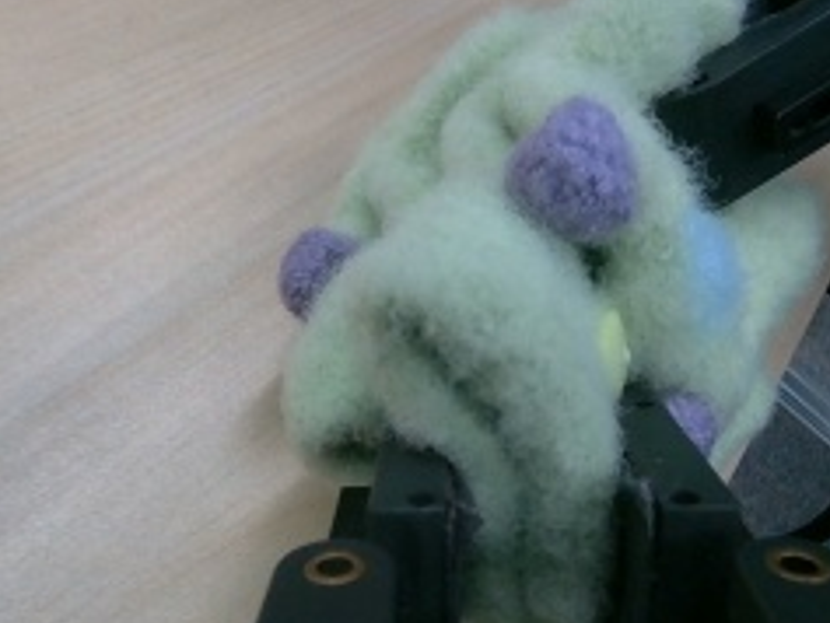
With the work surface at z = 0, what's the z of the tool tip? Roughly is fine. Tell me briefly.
I'd estimate 37 millimetres.
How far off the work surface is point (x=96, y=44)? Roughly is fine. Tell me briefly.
Its height is 0 millimetres.
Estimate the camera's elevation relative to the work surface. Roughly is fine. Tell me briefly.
It's 125 millimetres up.
